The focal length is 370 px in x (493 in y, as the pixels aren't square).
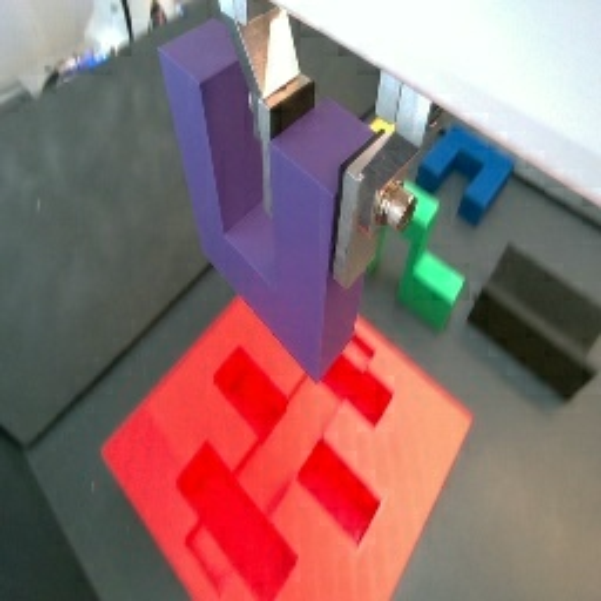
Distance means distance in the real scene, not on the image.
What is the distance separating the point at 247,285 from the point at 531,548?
0.315 m

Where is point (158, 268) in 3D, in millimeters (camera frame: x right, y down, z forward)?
(-157, -30, 427)

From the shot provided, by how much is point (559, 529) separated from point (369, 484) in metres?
0.189

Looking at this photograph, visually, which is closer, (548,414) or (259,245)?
(259,245)

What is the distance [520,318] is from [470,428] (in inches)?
3.99

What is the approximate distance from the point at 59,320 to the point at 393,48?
15.65 inches

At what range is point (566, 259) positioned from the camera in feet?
1.580

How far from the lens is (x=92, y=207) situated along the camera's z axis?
1.270 feet

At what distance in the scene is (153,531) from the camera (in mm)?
282

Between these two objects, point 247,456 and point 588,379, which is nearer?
point 247,456

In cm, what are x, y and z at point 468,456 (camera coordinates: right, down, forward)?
(17.4, 11.4, 36.3)

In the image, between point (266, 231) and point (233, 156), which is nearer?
point (233, 156)

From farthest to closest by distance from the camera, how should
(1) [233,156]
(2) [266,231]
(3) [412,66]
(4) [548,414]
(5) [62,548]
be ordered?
(4) [548,414], (5) [62,548], (2) [266,231], (1) [233,156], (3) [412,66]

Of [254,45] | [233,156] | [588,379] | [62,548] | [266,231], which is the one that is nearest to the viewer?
[254,45]

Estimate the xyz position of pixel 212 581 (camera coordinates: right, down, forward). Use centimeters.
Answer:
(-6.1, 15.7, 27.4)

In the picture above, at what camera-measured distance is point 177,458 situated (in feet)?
1.007

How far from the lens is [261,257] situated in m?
0.202

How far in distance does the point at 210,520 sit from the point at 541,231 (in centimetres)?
50.4

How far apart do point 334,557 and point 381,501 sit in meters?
0.050

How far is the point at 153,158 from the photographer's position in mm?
422

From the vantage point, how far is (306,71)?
0.543 metres

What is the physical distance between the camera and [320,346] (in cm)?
18.1

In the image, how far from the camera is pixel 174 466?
0.304 m
